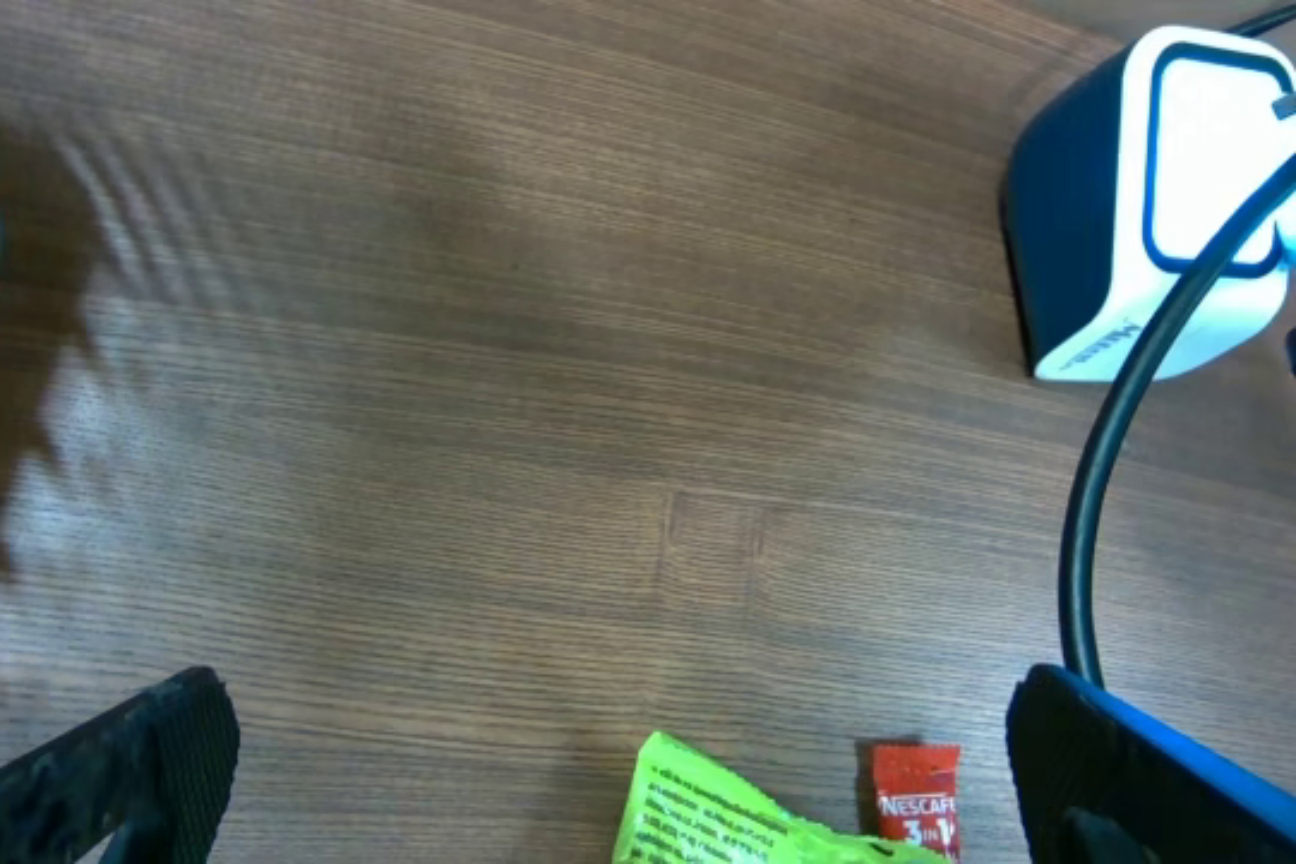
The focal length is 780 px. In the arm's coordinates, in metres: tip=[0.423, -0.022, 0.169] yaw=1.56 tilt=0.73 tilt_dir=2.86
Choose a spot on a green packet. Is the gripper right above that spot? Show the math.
Green packet: pixel (702, 817)
Spot straight below the gripper: (495, 656)
Offset right in the picture ≈ 0.066 m
Offset up in the picture ≈ -0.047 m
Picture right, in the arm's axes = (cos(yaw), sin(yaw)) = (cos(1.56), sin(1.56)) = (0.011, 1.000)
Picture up, in the arm's axes = (-sin(yaw), cos(yaw)) = (-1.000, 0.011)
Move = offset right · picture right + offset up · picture up = 0.066 · (0.011, 1.000) + (-0.047) · (-1.000, 0.011) = (0.048, 0.065) m
Goal = tip + move = (0.423, -0.022) + (0.048, 0.065) = (0.471, 0.043) m
Distance to move = √(0.048² + 0.065²) = 0.081 m
Lined up (within 0.02 m)? 0.081 ≥ 0.02, so no
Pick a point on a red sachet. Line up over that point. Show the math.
Red sachet: pixel (915, 766)
Spot straight below the gripper: (495, 656)
Offset right in the picture ≈ 0.157 m
Offset up in the picture ≈ -0.038 m
Picture right, in the arm's axes = (cos(yaw), sin(yaw)) = (cos(1.56), sin(1.56)) = (0.011, 1.000)
Picture up, in the arm's axes = (-sin(yaw), cos(yaw)) = (-1.000, 0.011)
Move = offset right · picture right + offset up · picture up = 0.157 · (0.011, 1.000) + (-0.038) · (-1.000, 0.011) = (0.040, 0.157) m
Goal = tip + move = (0.423, -0.022) + (0.040, 0.157) = (0.463, 0.135) m
Distance to move = √(0.040² + 0.157²) = 0.162 m
Lined up to begin with (within 0.02 m)? 0.162 ≥ 0.02, so no
